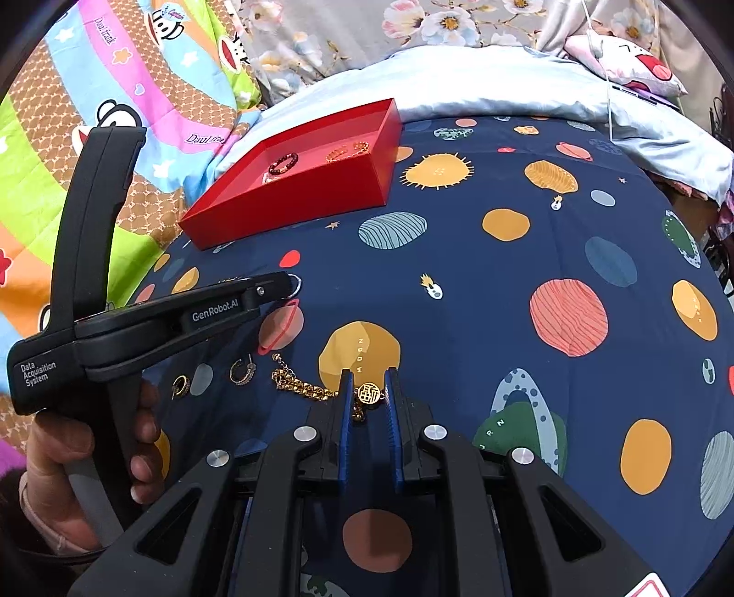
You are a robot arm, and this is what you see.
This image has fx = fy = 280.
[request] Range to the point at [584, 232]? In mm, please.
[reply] 148 mm
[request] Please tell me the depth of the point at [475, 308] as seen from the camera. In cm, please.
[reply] 14.2 cm
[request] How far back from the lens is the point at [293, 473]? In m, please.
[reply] 0.062 m
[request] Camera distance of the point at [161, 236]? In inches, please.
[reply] 15.2 in
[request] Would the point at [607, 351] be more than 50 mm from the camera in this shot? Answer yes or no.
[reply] yes
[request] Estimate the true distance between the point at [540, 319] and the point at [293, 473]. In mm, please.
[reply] 129 mm
